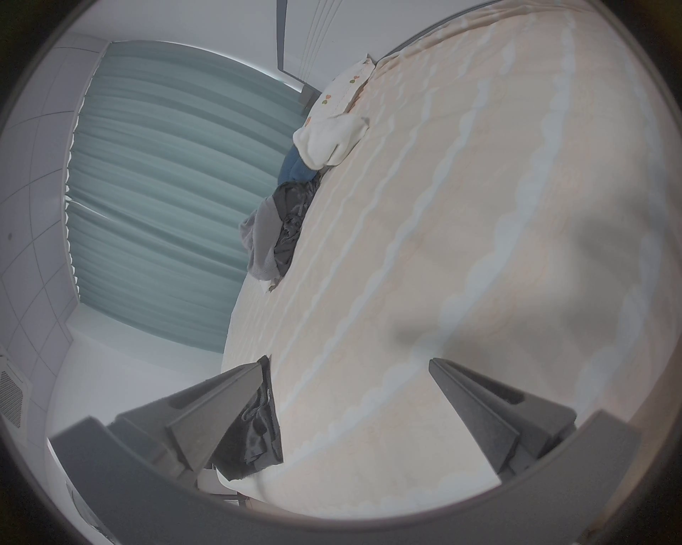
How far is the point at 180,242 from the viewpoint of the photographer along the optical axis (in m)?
1.41

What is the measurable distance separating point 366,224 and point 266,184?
1530 mm

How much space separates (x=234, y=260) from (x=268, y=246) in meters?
1.57

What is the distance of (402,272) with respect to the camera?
13.9cm

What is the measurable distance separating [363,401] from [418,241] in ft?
0.43

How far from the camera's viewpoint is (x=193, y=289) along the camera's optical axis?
171.6 centimetres

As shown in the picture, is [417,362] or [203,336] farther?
[203,336]

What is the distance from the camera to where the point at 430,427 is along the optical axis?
3.13 inches

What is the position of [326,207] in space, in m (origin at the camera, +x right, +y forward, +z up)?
(-0.027, 0.342, 0.127)

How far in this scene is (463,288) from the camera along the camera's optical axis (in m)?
0.10

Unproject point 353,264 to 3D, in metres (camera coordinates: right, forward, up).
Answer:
(0.014, 0.202, 0.010)

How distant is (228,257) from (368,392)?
1.92 meters

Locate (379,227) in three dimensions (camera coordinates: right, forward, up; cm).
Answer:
(4.0, 18.3, 4.6)

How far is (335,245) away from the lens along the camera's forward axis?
0.25m

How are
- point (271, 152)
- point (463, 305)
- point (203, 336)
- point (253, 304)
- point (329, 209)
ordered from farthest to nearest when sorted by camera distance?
point (203, 336)
point (271, 152)
point (253, 304)
point (329, 209)
point (463, 305)

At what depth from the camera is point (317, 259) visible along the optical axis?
11.48 inches

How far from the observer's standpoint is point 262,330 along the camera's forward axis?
442 mm

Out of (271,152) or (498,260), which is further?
(271,152)

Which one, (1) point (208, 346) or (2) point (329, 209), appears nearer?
(2) point (329, 209)

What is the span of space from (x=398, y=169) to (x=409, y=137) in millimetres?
51

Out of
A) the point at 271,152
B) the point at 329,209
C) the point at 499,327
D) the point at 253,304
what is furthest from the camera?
the point at 271,152

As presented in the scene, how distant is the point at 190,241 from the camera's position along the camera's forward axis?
144.5 centimetres
